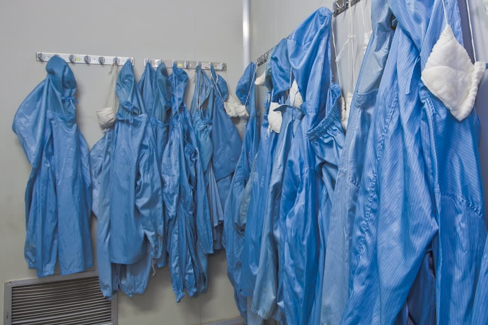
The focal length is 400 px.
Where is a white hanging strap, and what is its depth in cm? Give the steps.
Pixel: (351, 40)
Opposite edges: (349, 1), (352, 86)
Span in pixels = sqrt((352 - 349)**2 + (86 - 1)**2) = 85 px
Actual span ~ 28.3 cm
Depth = focal length * actual span / span in pixels = 400 * 28.3 / 85 = 133.2 cm
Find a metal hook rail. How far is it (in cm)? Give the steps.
Pixel: (85, 59)
Opposite edges: (36, 56), (133, 60)
Span in pixels = sqrt((133 - 36)**2 + (60 - 56)**2) = 97 px
Actual span ~ 50.9 cm
Depth = focal length * actual span / span in pixels = 400 * 50.9 / 97 = 209.9 cm
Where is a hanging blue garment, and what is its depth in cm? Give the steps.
Pixel: (273, 193)
Opposite edges: (263, 319), (286, 42)
Span in pixels = sqrt((286 - 263)**2 + (319 - 42)**2) = 278 px
Actual span ~ 103.3 cm
Depth = focal length * actual span / span in pixels = 400 * 103.3 / 278 = 148.6 cm
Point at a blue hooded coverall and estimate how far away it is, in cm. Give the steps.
Pixel: (127, 194)
Opposite edges: (127, 61), (127, 294)
Span in pixels = 294 - 61 = 233 px
Actual span ~ 117.4 cm
Depth = focal length * actual span / span in pixels = 400 * 117.4 / 233 = 201.5 cm
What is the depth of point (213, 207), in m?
2.16
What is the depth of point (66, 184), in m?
1.92
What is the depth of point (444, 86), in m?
0.85
